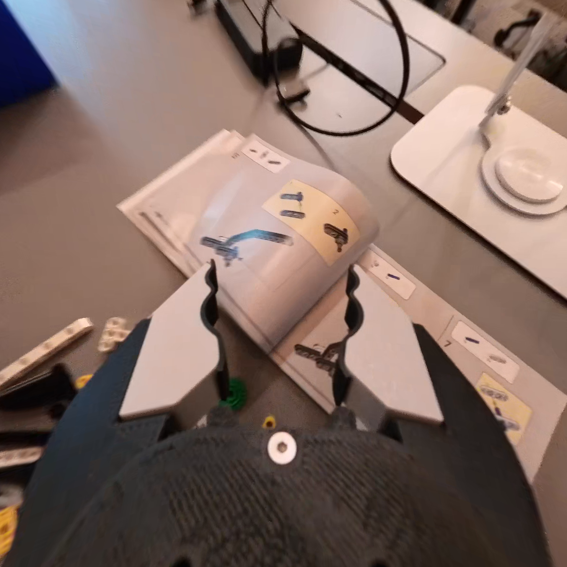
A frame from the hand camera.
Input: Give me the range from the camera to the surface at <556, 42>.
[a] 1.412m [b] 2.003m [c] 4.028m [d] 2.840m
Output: [a] 1.412m
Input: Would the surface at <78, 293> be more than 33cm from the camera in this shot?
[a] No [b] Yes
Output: [a] No
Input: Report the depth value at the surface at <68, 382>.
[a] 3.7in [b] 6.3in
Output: [b] 6.3in
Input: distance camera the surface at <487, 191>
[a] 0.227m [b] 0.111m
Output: [a] 0.227m
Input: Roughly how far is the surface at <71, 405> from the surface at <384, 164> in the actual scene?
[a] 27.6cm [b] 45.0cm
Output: [a] 27.6cm
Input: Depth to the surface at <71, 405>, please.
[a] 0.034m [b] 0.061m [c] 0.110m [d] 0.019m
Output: [b] 0.061m
